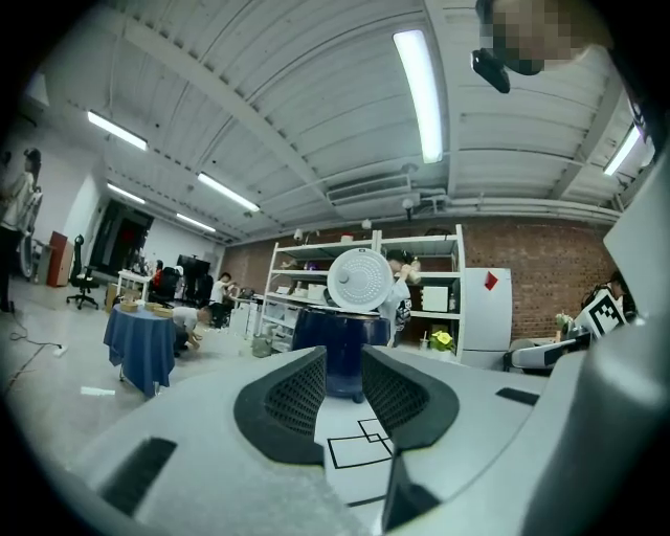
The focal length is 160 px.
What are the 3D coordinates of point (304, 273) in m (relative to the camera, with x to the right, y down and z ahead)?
(-0.561, 0.092, 2.367)

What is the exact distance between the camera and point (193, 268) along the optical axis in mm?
4290

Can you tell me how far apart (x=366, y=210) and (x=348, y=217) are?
1.342ft

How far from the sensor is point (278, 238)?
3907mm

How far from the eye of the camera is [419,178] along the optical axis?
6.504 feet

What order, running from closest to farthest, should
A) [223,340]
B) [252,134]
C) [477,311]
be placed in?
1. [477,311]
2. [252,134]
3. [223,340]

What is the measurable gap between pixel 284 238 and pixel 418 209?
9.992ft

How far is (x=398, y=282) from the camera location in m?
1.104

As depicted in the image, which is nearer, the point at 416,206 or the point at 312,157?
the point at 312,157

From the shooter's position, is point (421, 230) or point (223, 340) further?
point (421, 230)

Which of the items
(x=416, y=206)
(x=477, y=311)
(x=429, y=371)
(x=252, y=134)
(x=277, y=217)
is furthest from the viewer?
(x=277, y=217)

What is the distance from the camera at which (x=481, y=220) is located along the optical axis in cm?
190.2

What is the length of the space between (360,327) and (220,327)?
358.4 centimetres

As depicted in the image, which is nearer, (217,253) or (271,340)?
(271,340)

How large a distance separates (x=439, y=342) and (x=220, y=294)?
3.940m

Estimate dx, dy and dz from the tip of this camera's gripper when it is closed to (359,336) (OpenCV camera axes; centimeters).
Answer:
(3.4, 10.4, 23.3)

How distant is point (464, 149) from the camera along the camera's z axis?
1.320 m

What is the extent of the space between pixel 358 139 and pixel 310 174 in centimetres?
86.9

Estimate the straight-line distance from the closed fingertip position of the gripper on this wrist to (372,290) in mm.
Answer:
512

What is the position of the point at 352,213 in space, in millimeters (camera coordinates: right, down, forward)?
(192, -934, 2606)

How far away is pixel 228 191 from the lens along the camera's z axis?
2064 mm

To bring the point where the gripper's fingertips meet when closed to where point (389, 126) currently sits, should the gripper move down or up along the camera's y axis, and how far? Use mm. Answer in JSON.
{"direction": "up", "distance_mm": 1583}

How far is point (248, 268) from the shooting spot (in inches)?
168.08

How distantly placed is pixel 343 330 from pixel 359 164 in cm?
225.8

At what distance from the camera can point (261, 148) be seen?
1737 millimetres

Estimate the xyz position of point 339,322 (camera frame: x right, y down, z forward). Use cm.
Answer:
(-0.3, 12.5, 34.6)

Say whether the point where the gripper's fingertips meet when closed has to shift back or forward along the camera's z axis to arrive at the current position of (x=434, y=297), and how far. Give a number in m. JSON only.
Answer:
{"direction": "forward", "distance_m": 1.371}
